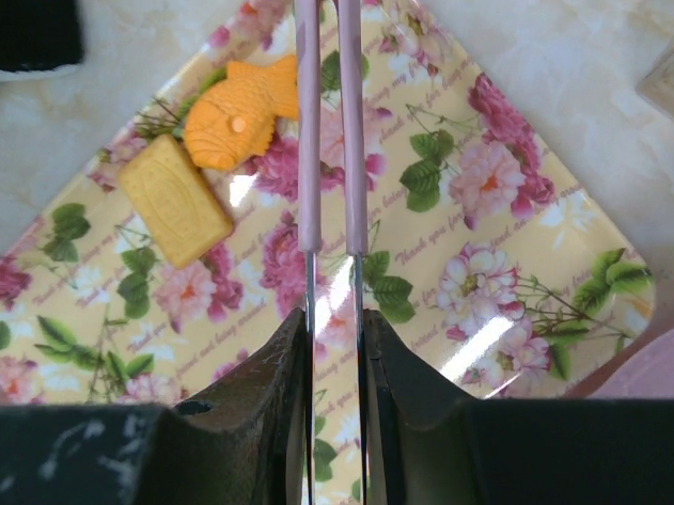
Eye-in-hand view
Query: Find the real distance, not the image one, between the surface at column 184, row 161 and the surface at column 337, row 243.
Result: 0.080 m
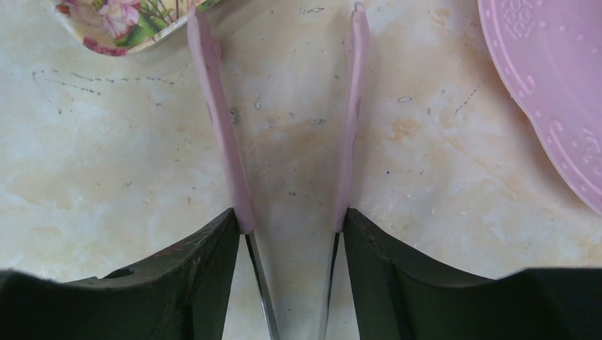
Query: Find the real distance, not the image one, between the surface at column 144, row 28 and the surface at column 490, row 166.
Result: 0.182 m
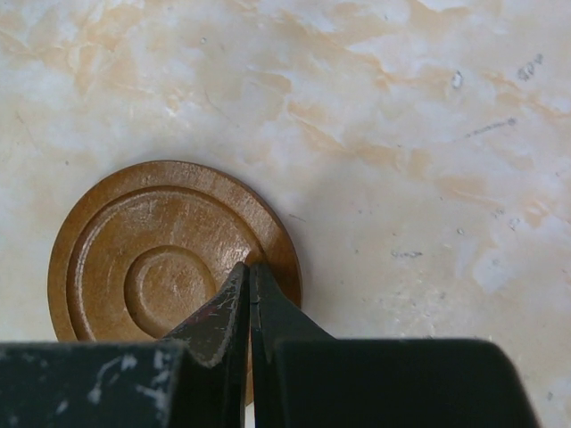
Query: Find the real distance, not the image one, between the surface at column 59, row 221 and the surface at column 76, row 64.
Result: 0.071 m
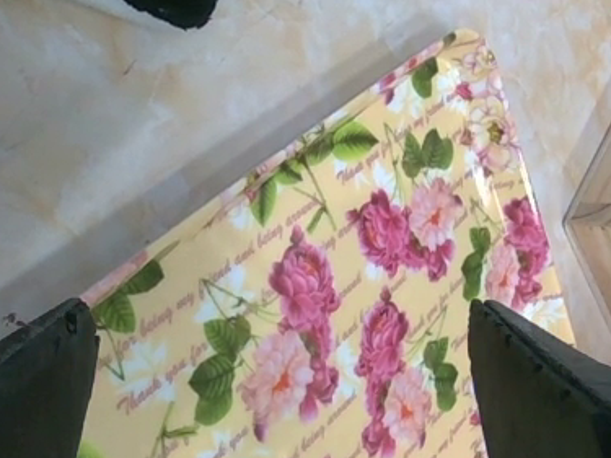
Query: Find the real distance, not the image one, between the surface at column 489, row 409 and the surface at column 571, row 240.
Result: 0.290 m
